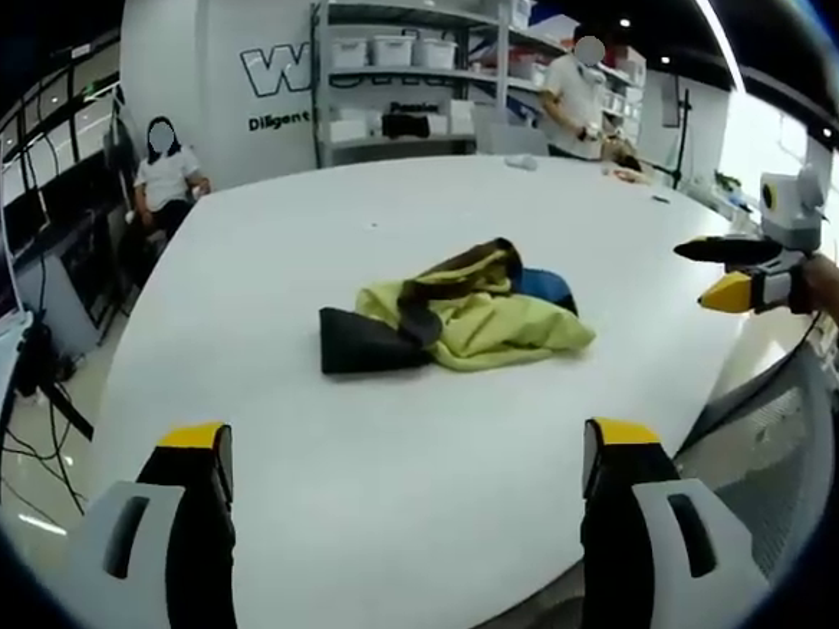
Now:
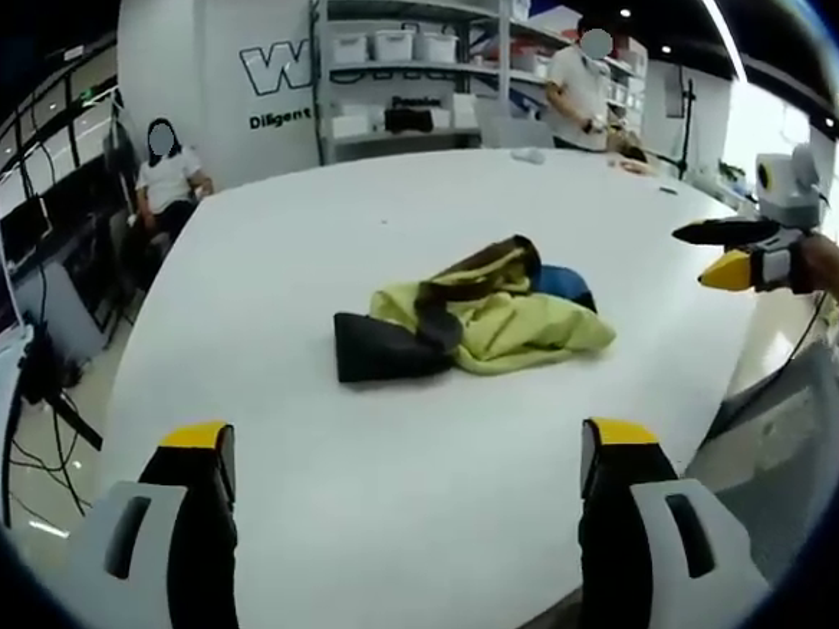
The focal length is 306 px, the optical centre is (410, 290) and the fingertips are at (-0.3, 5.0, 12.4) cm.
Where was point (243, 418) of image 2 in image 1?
[236, 412]
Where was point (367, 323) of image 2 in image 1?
[352, 319]
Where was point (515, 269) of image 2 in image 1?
[496, 270]
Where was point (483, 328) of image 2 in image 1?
[462, 326]
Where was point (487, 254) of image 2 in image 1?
[470, 256]
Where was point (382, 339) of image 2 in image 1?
[366, 335]
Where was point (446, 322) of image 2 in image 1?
[426, 319]
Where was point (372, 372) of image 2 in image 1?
[354, 366]
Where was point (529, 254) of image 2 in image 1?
[510, 257]
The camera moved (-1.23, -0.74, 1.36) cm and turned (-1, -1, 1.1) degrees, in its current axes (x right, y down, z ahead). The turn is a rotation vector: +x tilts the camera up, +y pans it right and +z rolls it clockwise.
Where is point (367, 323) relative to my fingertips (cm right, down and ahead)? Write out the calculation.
Same point in image 1: (352, 319)
Lens distortion: small
Corrected for the turn = (352, 319) rotated by (1, 1, -1.1) degrees = (358, 315)
Shift in x = 358 - 367 = -9 px, too small to triangulate
Estimated depth ~ 29.4 cm
Right of the camera = (x - centre x) * depth / focal length = (367 - 410) * 29.4 / 306 = -4.1 cm
Down from the camera = (y - centre y) * depth / focal length = (323 - 290) * 29.4 / 306 = 3.2 cm
From the fingertips = (right, down, depth) - fingertips = (-4.1, 3.2, 29.4) - (-0.3, 5.0, 12.4) = (-3.8, -1.8, 17.0) cm
Between the fingers? no
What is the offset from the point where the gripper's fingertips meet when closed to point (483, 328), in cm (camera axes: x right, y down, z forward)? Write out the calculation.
Same point in image 1: (462, 326)
Lens distortion: small
Corrected for the turn = (462, 326) rotated by (1, 1, -1.1) degrees = (468, 320)
Shift in x = 468 - 483 = -15 px
Pixels from centre = 468 - 410 = 58 px
Depth = (focal length * move right - pixels from centre * move ahead) / shift = (306 * (-1.23) - 58 * 1.36) / (-15) = (-376.38 - 78.88) / (-15) = -455.26 / (-15) = 30.4 cm
Right of the camera ~ 7.4 cm
Down from the camera ~ 3.8 cm
From the fingertips = (right, down, depth) - fingertips = (7.4, 3.8, 30.4) - (-0.3, 5.0, 12.4) = (7.7, -1.2, 18.0) cm
Between the fingers? no
